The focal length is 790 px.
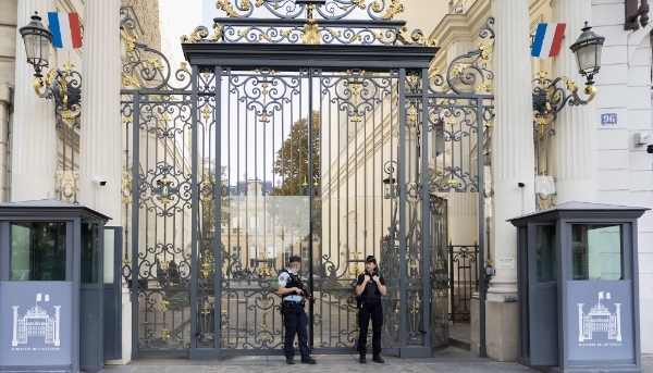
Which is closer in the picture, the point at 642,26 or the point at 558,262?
the point at 558,262

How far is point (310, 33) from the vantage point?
41.1 ft

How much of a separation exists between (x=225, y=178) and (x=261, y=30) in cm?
240

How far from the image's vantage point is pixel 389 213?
1334 cm

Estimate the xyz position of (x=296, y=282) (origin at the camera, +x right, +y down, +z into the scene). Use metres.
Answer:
(-0.44, 1.41, 11.68)

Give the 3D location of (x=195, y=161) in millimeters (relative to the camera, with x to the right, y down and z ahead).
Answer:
(-2021, -386, 12203)

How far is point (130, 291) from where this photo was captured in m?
12.0

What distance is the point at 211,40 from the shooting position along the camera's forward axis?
12.4 meters

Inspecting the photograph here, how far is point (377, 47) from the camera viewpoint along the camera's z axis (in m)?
12.5

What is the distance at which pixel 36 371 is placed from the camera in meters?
9.83

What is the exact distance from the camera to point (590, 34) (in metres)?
11.3

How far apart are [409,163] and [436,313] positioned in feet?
8.12

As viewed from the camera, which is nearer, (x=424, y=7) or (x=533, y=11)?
(x=533, y=11)

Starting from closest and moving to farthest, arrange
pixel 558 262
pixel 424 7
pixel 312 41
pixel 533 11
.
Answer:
pixel 558 262 → pixel 312 41 → pixel 533 11 → pixel 424 7

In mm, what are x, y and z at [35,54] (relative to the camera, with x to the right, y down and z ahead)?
(-3895, -1762, 10594)

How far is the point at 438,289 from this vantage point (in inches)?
506

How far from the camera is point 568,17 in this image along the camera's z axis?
1260cm

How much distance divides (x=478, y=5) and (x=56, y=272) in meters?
11.7

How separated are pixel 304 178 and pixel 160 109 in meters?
2.55

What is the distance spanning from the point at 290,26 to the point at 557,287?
572 cm

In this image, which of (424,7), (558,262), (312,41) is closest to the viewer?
(558,262)

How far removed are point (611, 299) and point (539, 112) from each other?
11.6ft
